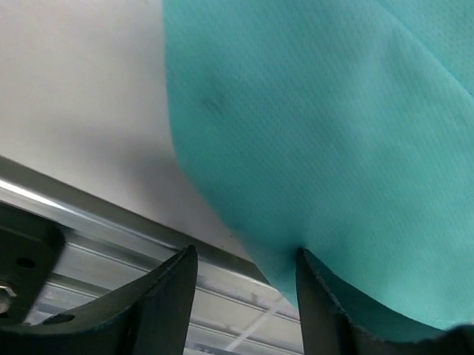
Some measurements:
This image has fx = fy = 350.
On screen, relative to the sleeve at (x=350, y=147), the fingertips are lower.
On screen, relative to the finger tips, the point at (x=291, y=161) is higher.
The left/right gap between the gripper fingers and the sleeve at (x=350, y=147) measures 4 cm to the right.
